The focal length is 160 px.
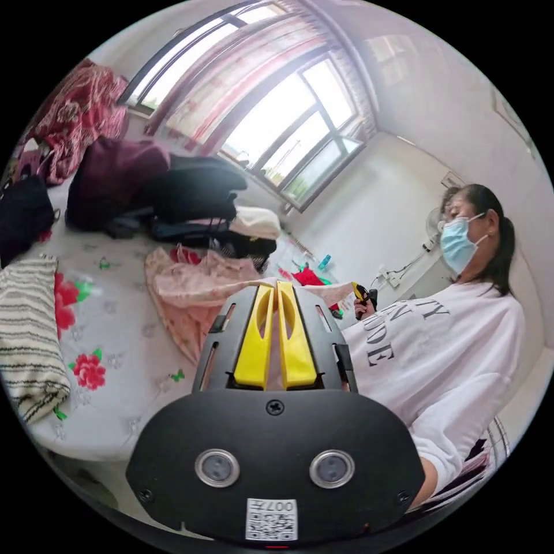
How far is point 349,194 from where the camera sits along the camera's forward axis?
7.468ft

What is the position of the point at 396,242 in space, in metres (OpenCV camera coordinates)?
(1.668, -0.559, 1.914)

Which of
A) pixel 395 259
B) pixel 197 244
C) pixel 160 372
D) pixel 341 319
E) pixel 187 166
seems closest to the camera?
pixel 160 372

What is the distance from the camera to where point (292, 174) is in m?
2.395

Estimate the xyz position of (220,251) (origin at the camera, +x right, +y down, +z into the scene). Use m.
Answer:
(-0.329, -0.172, 0.879)

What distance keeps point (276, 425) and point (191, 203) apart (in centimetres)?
68.6

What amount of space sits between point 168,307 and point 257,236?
1.930ft

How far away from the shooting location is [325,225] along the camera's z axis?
250.9 cm

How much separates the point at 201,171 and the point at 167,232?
26.9cm

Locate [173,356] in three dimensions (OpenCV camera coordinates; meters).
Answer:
(-0.275, 0.196, 0.347)

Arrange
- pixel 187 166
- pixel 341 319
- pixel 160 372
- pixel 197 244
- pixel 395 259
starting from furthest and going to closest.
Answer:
1. pixel 395 259
2. pixel 341 319
3. pixel 197 244
4. pixel 187 166
5. pixel 160 372

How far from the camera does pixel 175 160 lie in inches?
17.99

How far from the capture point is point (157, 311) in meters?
0.398

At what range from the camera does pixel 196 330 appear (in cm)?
44.6

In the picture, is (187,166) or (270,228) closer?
(187,166)

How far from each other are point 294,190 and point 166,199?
98.81 inches

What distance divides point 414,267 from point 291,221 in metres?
2.147

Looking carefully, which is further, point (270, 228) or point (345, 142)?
point (345, 142)

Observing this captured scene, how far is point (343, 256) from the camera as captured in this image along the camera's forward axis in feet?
7.758

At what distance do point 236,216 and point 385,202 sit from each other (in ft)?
7.768

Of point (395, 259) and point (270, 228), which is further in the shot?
point (395, 259)

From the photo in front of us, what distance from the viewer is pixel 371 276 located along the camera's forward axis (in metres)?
2.115

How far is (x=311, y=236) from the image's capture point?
2.645 m
